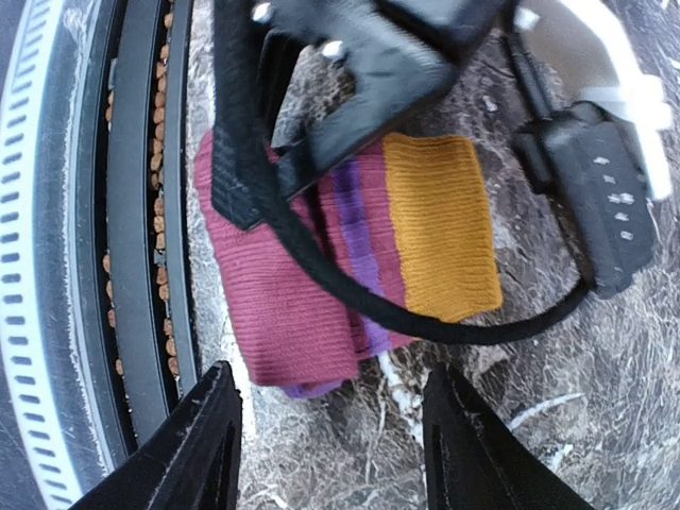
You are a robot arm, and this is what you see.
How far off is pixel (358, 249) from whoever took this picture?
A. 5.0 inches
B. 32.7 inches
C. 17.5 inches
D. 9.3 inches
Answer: A
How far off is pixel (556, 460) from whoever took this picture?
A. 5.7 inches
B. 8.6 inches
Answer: A
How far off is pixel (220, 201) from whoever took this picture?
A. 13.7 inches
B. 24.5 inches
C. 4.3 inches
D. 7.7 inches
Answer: C
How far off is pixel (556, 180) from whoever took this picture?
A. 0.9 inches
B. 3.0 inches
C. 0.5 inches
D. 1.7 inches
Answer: B
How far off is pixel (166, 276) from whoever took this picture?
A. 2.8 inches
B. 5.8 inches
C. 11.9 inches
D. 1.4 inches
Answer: B
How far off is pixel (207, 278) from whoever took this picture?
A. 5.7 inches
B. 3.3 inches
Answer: A
